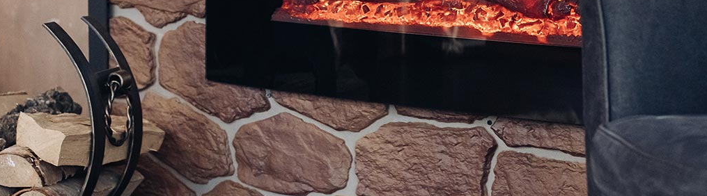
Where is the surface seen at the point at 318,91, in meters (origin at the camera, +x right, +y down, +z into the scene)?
(-0.07, -0.01, 2.03)

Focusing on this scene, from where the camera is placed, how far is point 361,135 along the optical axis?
201cm

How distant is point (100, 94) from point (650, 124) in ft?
3.43

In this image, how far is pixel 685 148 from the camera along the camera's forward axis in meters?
1.04

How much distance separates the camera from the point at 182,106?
2211 millimetres

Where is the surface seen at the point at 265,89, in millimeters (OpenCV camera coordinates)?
(-179, -18, 2107)

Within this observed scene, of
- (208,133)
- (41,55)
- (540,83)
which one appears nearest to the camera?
(540,83)

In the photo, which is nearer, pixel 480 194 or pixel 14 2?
pixel 480 194

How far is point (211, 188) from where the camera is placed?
222 cm

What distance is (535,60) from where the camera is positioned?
177cm

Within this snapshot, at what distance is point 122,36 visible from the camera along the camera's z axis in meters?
2.25

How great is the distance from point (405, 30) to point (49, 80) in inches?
44.4

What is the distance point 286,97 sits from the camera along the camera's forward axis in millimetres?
2084

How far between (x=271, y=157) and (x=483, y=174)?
0.47m

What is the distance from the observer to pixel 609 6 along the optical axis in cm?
126

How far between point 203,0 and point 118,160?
38cm

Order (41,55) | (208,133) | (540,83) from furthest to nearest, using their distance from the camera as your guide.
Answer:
(41,55) → (208,133) → (540,83)

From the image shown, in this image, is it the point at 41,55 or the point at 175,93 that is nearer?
the point at 175,93

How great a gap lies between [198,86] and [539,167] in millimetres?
759

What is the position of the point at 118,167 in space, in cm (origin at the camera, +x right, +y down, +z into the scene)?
(-49, 15, 215)

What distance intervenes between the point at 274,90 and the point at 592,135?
3.08ft

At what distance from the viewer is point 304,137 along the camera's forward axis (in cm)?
208
